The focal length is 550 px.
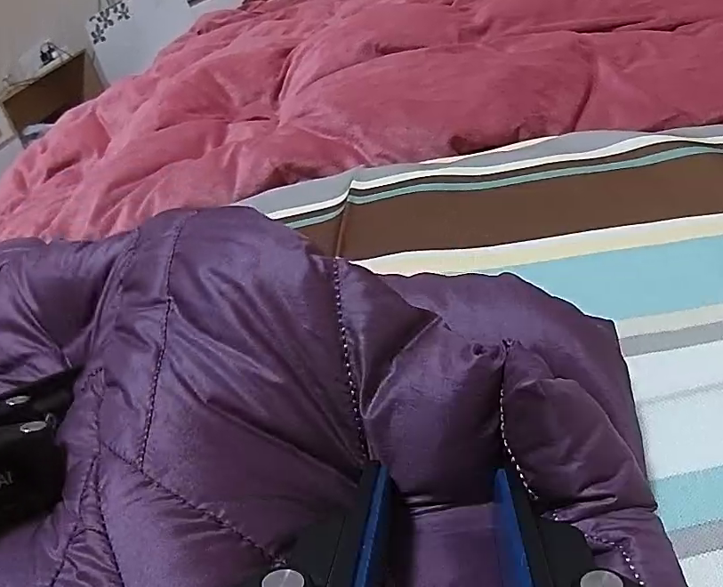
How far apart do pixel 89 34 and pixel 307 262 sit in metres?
2.660

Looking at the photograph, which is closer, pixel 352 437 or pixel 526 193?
pixel 352 437

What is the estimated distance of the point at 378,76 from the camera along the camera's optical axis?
19.89 inches

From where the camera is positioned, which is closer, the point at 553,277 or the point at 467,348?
the point at 467,348

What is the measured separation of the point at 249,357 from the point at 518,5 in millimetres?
651

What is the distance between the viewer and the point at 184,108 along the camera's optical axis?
2.194ft

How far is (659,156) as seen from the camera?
248mm

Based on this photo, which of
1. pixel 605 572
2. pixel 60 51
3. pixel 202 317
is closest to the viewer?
pixel 605 572

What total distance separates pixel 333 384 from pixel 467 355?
2.8 centimetres

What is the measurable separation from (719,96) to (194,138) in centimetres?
54.9

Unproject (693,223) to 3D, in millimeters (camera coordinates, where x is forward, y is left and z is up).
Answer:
(203, -140, 33)

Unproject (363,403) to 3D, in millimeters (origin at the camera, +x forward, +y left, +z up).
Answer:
(109, 0, -22)

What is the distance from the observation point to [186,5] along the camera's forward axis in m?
2.012

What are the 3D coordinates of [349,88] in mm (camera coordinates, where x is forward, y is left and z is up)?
(505, 17, 197)

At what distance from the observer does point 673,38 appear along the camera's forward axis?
494 millimetres

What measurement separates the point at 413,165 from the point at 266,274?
0.210 meters

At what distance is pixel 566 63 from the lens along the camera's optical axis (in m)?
0.460

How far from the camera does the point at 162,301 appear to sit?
0.128 meters

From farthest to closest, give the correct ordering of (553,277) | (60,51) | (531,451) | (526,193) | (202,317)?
(60,51) → (526,193) → (553,277) → (202,317) → (531,451)

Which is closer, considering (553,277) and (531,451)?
(531,451)

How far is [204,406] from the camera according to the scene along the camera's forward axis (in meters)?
0.113

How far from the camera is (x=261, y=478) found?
10.8cm

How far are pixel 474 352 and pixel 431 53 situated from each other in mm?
498
